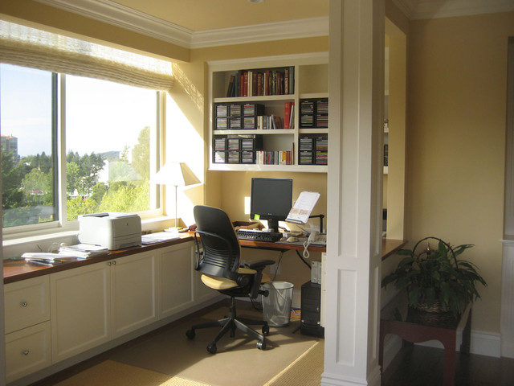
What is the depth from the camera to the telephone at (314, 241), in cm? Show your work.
Edges: (302, 253), (326, 235)
Real span across the line of sight ≈ 23.8 cm
Span in the image = √((326 − 302)² + (253 − 235)²) = 30 px
Focal length ≈ 510 px
Distance = focal length × real span / span in the image = 510 × 23.8 / 30 = 404.6 cm
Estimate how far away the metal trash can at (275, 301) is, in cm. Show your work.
Edges: (277, 281), (277, 327)
Real span across the line of sight ≈ 39.9 cm
Span in the image = 327 − 281 = 46 px
Distance = focal length × real span / span in the image = 510 × 39.9 / 46 = 442.4 cm
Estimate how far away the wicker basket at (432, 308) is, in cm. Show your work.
Edges: (416, 307), (447, 307)
Real span across the line of sight ≈ 20.3 cm
Span in the image = 447 − 416 = 31 px
Distance = focal length × real span / span in the image = 510 × 20.3 / 31 = 334.0 cm
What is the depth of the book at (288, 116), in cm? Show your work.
Edges: (289, 101), (287, 129)
Real span across the line of sight ≈ 25.0 cm
Span in the image = √((289 − 287)² + (129 − 101)²) = 28 px
Distance = focal length × real span / span in the image = 510 × 25.0 / 28 = 455.4 cm
